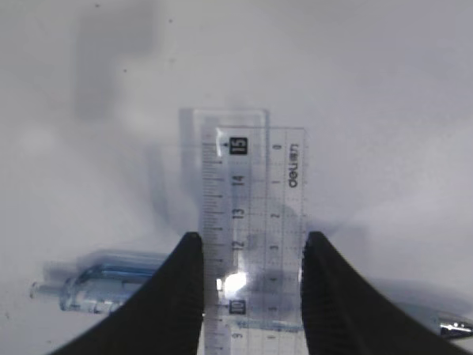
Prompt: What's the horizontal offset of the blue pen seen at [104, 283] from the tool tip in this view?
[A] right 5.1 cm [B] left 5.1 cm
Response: B

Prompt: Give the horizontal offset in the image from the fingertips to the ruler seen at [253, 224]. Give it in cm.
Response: Right 0.1 cm.

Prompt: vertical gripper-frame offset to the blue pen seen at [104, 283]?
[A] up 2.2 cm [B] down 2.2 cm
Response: B

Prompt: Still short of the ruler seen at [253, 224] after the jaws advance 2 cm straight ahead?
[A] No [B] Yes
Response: A

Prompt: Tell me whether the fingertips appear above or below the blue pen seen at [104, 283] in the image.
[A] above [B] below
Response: A

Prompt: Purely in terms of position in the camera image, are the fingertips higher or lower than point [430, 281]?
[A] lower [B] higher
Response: B

